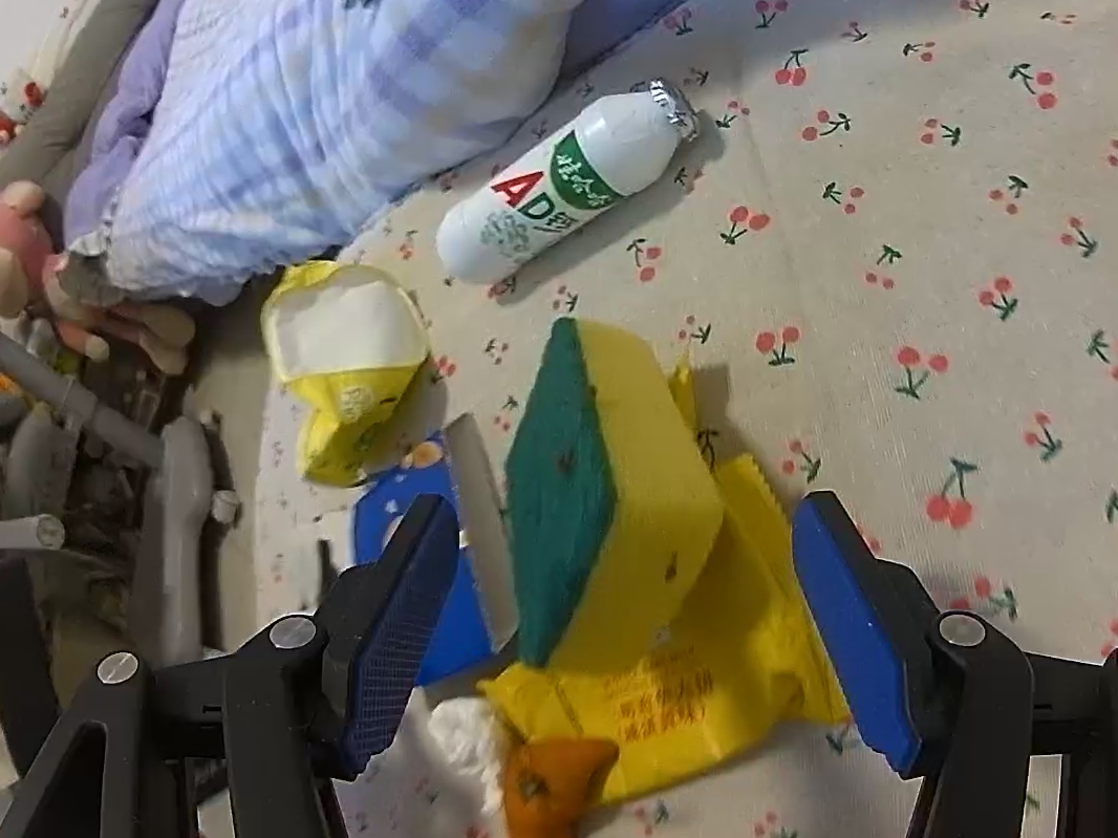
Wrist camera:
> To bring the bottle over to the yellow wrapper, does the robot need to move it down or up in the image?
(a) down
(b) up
(a)
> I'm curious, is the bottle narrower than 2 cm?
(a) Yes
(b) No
(b)
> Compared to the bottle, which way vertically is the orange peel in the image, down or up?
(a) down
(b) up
(a)
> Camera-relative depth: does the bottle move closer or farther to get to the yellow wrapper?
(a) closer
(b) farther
(a)
